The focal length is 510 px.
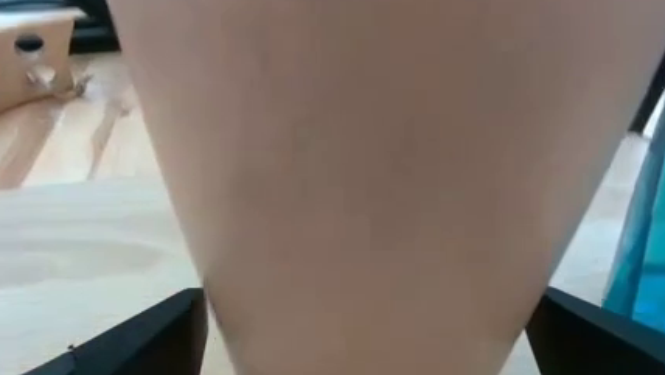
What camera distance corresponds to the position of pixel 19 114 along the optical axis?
1.360ft

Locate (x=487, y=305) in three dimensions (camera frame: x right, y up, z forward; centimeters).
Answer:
(2.3, -1.7, 7.3)

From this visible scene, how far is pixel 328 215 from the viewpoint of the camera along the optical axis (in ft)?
0.198

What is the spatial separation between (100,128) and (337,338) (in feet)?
1.228

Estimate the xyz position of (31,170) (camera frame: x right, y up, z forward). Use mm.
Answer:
(-208, 12, 340)

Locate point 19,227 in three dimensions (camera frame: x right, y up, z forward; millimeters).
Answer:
(-139, -18, 217)

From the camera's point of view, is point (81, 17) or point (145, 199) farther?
point (81, 17)

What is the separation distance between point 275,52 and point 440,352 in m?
0.053

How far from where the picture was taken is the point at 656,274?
0.451 ft

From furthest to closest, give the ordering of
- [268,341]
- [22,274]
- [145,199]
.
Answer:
[145,199]
[22,274]
[268,341]

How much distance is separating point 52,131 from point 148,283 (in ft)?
0.860

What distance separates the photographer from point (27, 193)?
0.783 ft

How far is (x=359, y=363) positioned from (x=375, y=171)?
3.6 cm

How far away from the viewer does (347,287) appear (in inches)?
2.65

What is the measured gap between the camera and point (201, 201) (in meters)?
0.069

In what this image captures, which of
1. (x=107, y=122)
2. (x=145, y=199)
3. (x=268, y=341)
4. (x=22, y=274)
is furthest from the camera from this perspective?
(x=107, y=122)

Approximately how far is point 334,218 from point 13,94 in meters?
0.449

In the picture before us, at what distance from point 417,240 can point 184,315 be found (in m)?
0.049

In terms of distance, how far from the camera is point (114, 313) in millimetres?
176

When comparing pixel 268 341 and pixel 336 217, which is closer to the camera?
pixel 336 217

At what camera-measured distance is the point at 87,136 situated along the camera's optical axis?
1.249ft

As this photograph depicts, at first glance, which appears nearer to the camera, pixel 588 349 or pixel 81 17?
pixel 588 349

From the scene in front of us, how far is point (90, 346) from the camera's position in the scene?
0.239 ft
